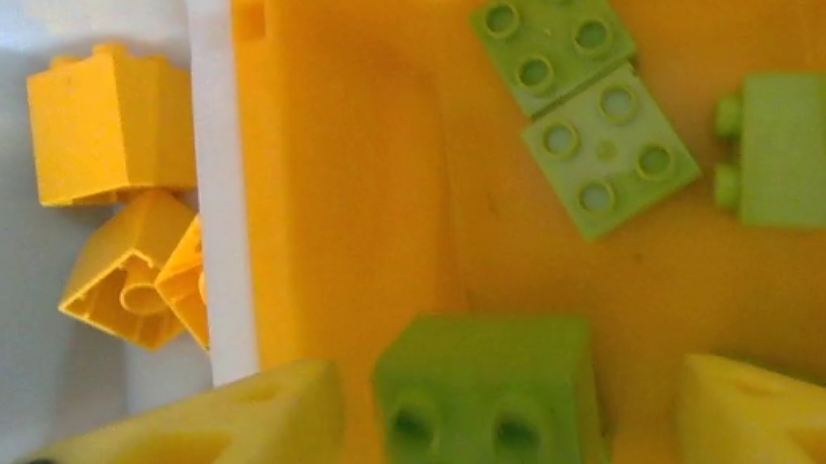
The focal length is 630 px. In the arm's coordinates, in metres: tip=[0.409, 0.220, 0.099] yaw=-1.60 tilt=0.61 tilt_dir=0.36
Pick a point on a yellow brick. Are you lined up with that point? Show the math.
Yellow brick: pixel (111, 113)
Going straight down, the gripper lands at: (581, 311)
Offset right in the image ≈ -0.125 m
Offset up in the image ≈ 0.054 m
Image right, in the arm's axes = (cos(yaw), sin(yaw)) = (cos(-1.60), sin(-1.60)) = (-0.029, -1.000)
Image up, in the arm's axes = (-sin(yaw), cos(yaw)) = (1.000, -0.029)
Move = offset right × image right + offset up × image up = -0.125 × (-0.029, -1.000) + 0.054 × (1.000, -0.029) = (0.058, 0.123) m
New position = tip + move = (0.409, 0.220) + (0.058, 0.123) = (0.467, 0.343) m
Length of the move = √(0.058² + 0.123²) = 0.136 m
Lined up (within 0.02 m)? 0.136 ≥ 0.02, so no
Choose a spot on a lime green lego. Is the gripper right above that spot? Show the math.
Lime green lego: pixel (553, 33)
Going straight down, the gripper lands at: (581, 311)
Offset right in the image ≈ -0.002 m
Offset up in the image ≈ 0.068 m
Image right, in the arm's axes = (cos(yaw), sin(yaw)) = (cos(-1.60), sin(-1.60)) = (-0.029, -1.000)
Image up, in the arm's axes = (-sin(yaw), cos(yaw)) = (1.000, -0.029)
Move = offset right × image right + offset up × image up = -0.002 × (-0.029, -1.000) + 0.068 × (1.000, -0.029) = (0.068, 0.000) m
New position = tip + move = (0.409, 0.220) + (0.068, 0.000) = (0.477, 0.220) m
Length of the move = √(0.068² + 0.000²) = 0.068 m
Lined up (within 0.02 m)? 0.068 ≥ 0.02, so no
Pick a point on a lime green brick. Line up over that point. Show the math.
Lime green brick: pixel (609, 153)
Going straight down, the gripper lands at: (581, 311)
Offset right in the image ≈ 0.010 m
Offset up in the image ≈ 0.039 m
Image right, in the arm's axes = (cos(yaw), sin(yaw)) = (cos(-1.60), sin(-1.60)) = (-0.029, -1.000)
Image up, in the arm's axes = (-sin(yaw), cos(yaw)) = (1.000, -0.029)
Move = offset right × image right + offset up × image up = 0.010 × (-0.029, -1.000) + 0.039 × (1.000, -0.029) = (0.039, -0.011) m
New position = tip + move = (0.409, 0.220) + (0.039, -0.011) = (0.448, 0.209) m
Length of the move = √(0.039² + (-0.011)²) = 0.041 m
Lined up before moving (within 0.02 m)? 0.041 ≥ 0.02, so no
